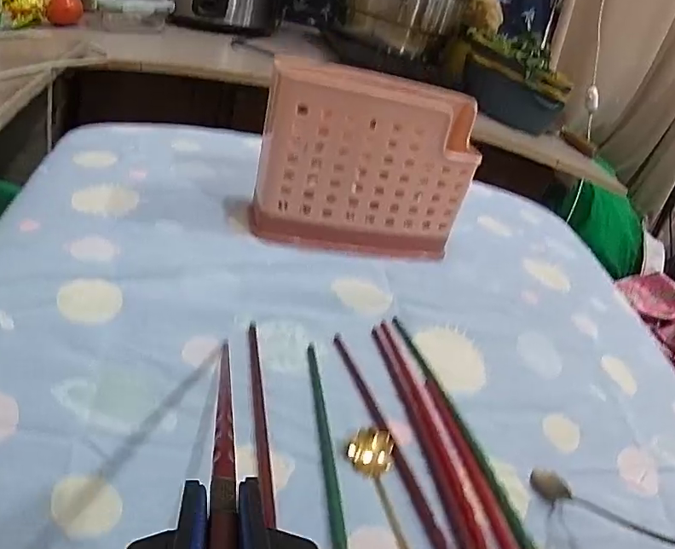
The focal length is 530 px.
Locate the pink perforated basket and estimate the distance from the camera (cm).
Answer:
(363, 185), 43.2 cm

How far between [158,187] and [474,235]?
1.101 ft

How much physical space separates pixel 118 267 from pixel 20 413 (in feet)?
0.484

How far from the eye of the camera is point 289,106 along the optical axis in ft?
1.258

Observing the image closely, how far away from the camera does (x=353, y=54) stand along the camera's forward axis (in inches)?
39.36

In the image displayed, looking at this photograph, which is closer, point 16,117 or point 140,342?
point 140,342

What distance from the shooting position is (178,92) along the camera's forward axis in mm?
866

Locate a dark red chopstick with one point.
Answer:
[222,435]

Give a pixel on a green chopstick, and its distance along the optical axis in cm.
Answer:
(327, 462), 27.4 cm

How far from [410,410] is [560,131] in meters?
1.147

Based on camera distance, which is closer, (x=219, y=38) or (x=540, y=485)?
(x=540, y=485)

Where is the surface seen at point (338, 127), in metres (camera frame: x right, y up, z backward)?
(0.004, 0.114, -0.399)

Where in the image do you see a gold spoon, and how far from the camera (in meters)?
(390, 511), 0.262 meters

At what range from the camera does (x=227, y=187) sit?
1.660 feet

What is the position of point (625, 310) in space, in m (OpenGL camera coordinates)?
(0.350, -0.028, -0.563)

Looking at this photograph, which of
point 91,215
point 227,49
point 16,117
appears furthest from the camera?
point 227,49

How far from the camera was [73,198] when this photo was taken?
427mm

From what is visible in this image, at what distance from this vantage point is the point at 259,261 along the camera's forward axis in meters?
0.414

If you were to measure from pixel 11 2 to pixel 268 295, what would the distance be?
93.4 cm

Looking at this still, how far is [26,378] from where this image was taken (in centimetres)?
25.8

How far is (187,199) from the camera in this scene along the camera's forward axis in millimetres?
469
